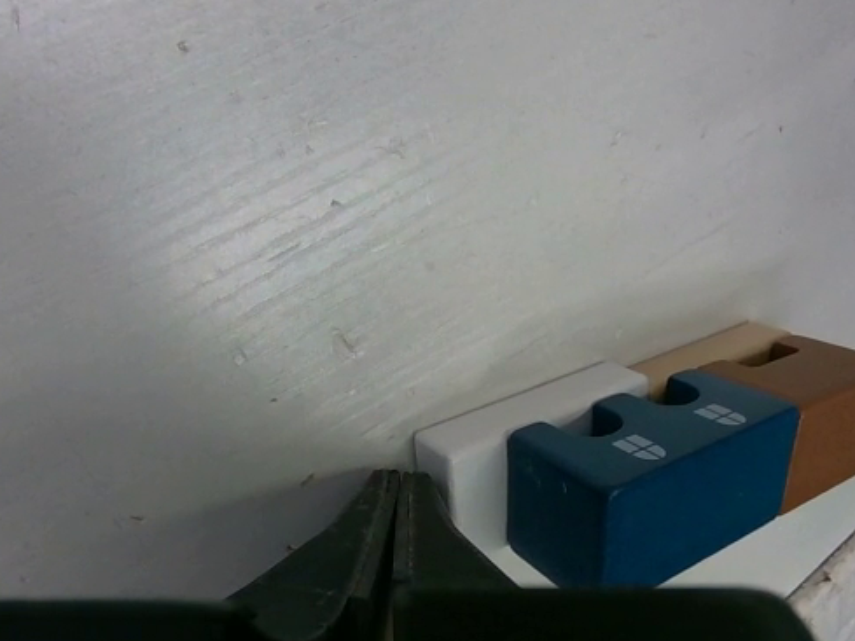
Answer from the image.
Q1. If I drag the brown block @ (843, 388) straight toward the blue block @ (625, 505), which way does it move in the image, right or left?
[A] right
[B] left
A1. B

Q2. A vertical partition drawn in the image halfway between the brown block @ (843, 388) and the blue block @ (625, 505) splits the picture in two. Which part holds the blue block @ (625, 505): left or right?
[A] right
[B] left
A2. B

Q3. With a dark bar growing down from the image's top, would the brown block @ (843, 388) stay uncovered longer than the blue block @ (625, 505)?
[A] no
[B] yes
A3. A

